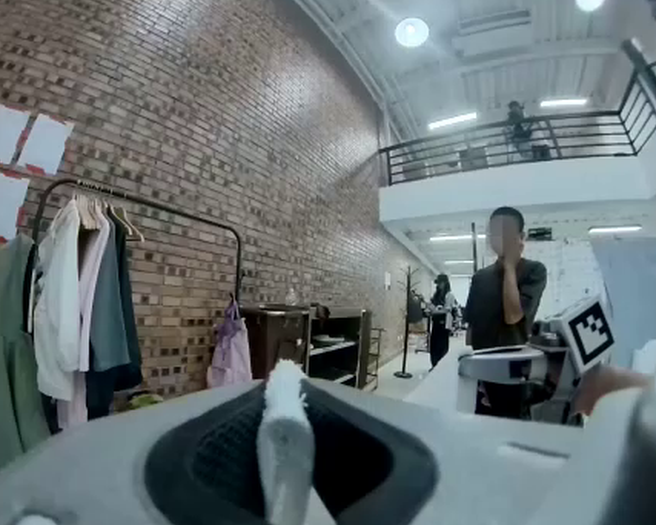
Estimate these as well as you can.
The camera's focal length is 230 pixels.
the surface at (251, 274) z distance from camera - 65.2in
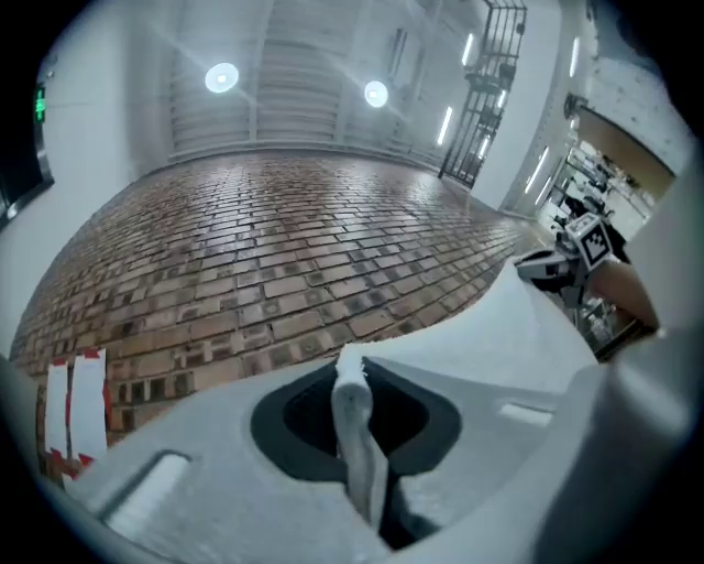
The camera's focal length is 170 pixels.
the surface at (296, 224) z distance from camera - 26.1in
